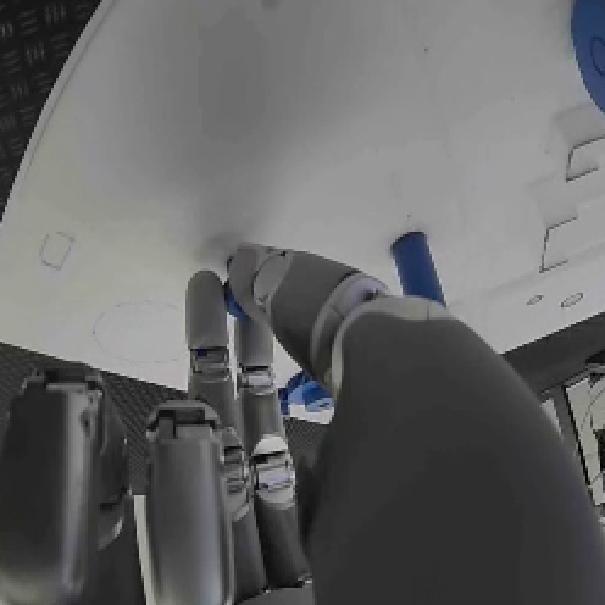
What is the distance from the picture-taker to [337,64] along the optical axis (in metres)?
0.092

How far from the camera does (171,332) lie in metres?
0.190

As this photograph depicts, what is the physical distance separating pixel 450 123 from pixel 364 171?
0.116ft

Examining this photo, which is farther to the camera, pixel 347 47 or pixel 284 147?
pixel 284 147

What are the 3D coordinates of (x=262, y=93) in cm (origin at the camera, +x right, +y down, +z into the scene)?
(-1.3, -5.2, 9.6)

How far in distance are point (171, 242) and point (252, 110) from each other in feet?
0.195

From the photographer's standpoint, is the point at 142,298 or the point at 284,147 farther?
the point at 142,298

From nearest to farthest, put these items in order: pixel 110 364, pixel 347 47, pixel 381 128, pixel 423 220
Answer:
pixel 347 47
pixel 381 128
pixel 423 220
pixel 110 364

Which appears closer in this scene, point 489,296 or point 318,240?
point 318,240

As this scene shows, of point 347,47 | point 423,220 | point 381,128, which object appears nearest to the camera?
point 347,47

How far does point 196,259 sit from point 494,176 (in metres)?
0.136

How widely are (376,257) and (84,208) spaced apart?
13.2cm

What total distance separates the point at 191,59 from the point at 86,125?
0.037m

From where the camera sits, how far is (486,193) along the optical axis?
0.139 meters

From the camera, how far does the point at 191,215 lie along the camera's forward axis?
0.128m

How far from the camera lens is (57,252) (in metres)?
0.122

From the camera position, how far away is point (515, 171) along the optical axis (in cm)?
12.9

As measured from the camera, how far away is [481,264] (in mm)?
183

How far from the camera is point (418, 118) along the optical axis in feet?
0.356

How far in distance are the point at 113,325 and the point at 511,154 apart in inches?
8.20

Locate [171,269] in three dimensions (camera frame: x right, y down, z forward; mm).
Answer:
(-60, -14, 149)

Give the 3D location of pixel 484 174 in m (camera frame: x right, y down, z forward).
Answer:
(0.078, -0.049, 0.130)

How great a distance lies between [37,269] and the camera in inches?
4.90
